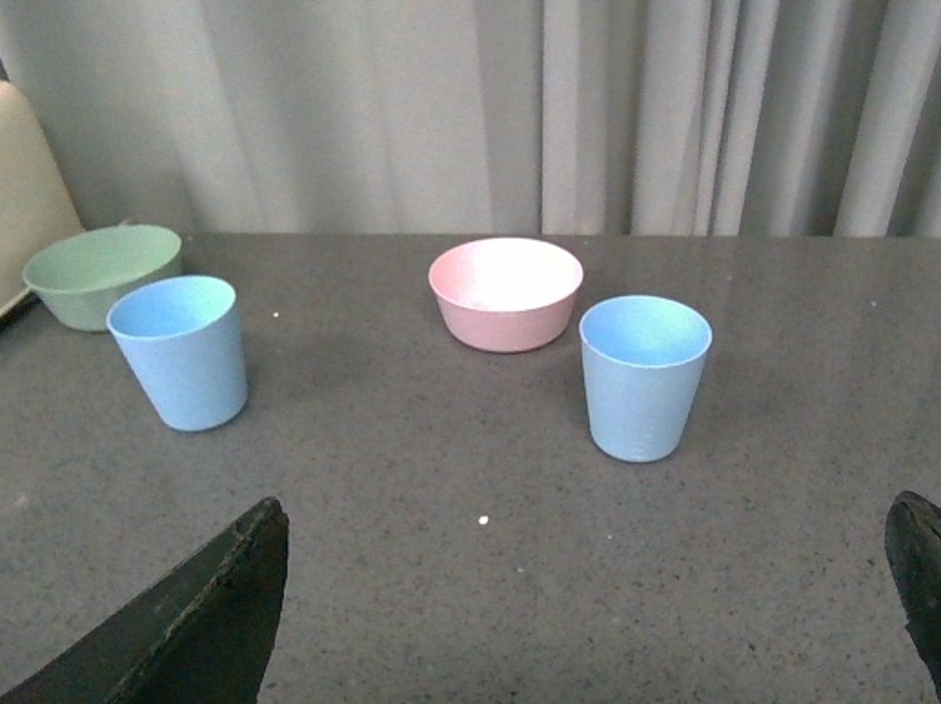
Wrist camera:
**How wide is the cup @ (643, 342) from the gripper's point of view?
A: 4.0 centimetres B: 17.7 centimetres C: 6.5 centimetres D: 10.7 centimetres**
C

**length the cup @ (643, 342) please
A: 7.1 centimetres B: 10.3 centimetres**
B

